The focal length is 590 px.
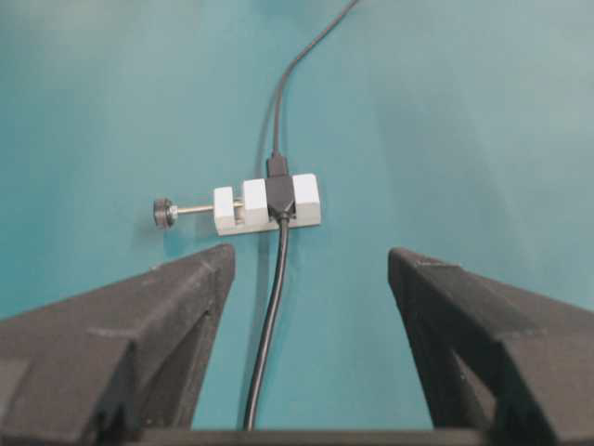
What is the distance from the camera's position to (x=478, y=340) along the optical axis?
0.098 metres

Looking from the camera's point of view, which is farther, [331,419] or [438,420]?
[331,419]

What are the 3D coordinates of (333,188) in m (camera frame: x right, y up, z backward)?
(0.029, 0.019, -0.365)

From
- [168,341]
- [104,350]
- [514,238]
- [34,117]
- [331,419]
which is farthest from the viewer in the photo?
[34,117]

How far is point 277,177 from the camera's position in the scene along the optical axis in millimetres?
342

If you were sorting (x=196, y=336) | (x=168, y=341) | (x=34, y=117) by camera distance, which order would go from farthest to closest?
(x=34, y=117), (x=196, y=336), (x=168, y=341)

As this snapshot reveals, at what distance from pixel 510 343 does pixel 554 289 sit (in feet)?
0.783

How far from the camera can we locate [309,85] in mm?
438

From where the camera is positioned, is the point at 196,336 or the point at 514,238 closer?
the point at 196,336

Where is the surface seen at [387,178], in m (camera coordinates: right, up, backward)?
(0.062, 0.025, -0.366)

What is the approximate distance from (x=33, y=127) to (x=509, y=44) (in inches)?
14.40

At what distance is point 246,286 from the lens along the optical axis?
321mm

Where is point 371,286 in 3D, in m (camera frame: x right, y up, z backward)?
(0.045, -0.036, -0.314)

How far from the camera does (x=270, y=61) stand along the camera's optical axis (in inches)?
18.29

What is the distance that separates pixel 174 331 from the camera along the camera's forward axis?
0.116 metres

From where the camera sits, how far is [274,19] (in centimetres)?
50.8

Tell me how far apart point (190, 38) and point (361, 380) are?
33.8cm

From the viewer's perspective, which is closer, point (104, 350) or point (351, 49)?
point (104, 350)

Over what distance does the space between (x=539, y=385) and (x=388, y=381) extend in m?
0.199

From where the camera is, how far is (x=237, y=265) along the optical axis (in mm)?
332

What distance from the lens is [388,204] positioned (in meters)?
0.351

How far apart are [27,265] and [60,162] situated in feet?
0.293

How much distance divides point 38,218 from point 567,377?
13.67 inches
